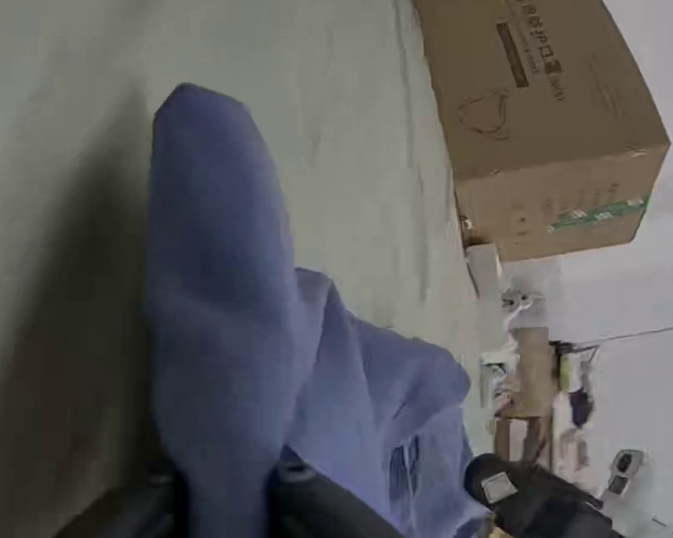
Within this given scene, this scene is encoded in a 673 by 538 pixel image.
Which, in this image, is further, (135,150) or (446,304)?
(446,304)

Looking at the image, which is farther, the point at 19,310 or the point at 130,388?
the point at 130,388

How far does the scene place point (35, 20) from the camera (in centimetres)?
8.9

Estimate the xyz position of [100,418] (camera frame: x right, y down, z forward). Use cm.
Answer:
(-5.5, 3.7, 10.1)

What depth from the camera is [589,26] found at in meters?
0.96

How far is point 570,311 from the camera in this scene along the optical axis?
9.625ft

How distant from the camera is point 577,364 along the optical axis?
2734 millimetres

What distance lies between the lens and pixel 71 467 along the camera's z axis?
0.09 metres

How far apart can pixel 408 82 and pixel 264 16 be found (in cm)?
45.4

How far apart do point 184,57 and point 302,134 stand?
0.10m

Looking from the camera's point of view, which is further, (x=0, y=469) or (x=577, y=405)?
(x=577, y=405)

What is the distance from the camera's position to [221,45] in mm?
174

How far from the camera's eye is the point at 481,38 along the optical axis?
1.06m

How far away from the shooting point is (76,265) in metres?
0.10

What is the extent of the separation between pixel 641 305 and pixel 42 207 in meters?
3.44

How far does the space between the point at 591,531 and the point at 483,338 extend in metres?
0.90

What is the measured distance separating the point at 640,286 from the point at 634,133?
94.08 inches

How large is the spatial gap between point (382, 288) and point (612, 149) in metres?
0.80

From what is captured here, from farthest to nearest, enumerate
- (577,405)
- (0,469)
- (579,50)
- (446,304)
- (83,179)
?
(577,405) → (579,50) → (446,304) → (83,179) → (0,469)

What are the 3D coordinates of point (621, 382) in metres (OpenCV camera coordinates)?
(1.947, 0.751, 2.828)

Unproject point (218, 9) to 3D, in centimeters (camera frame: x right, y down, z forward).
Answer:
(-4.6, -11.0, 17.5)

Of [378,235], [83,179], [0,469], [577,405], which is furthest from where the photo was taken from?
[577,405]

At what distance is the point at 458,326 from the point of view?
27.49 inches
